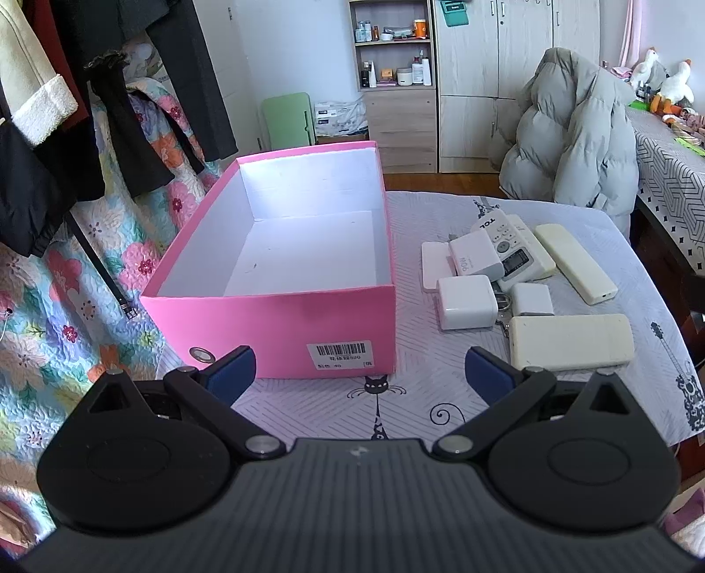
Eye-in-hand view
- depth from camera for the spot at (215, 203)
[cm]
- 36.4 centimeters
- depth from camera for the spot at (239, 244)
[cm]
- 43.7 centimeters
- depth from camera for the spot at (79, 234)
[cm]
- 58.8 centimeters
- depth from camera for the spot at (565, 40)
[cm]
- 132.9 centimeters
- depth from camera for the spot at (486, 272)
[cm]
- 32.3 centimeters
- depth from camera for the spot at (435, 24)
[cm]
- 146.3 centimeters
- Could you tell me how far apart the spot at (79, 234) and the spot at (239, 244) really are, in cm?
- 53.7 centimeters
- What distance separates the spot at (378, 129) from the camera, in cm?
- 201.6 centimeters
